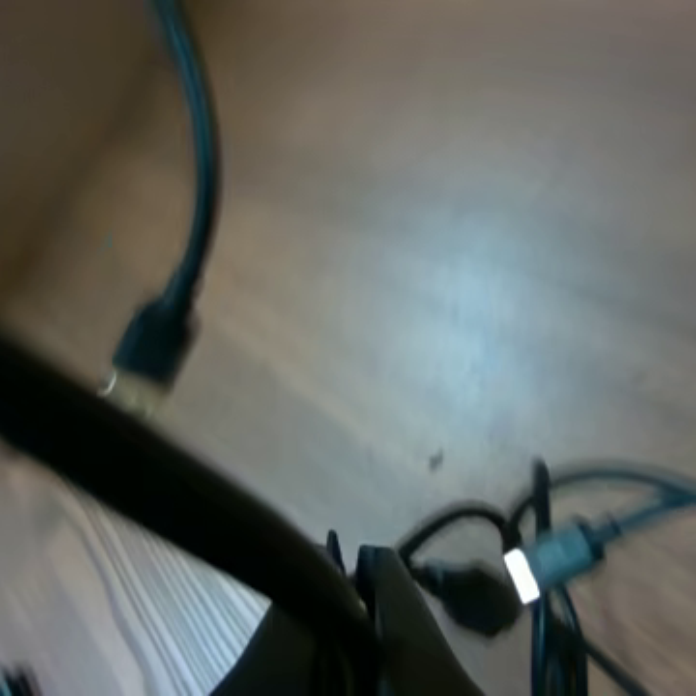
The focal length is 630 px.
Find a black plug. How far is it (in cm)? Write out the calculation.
Position in the image: (478, 596)
Edge pixels: (443, 563), (508, 627)
Apparent size = √((508 - 443)² + (627 - 563)²) = 91 px
True size ≈ 4.9 cm
Depth = focal length × true size / apparent size = 630 × 4.9 / 91 = 33.9 cm
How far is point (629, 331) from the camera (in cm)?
35.2
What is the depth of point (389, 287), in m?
0.457
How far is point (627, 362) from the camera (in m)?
0.347
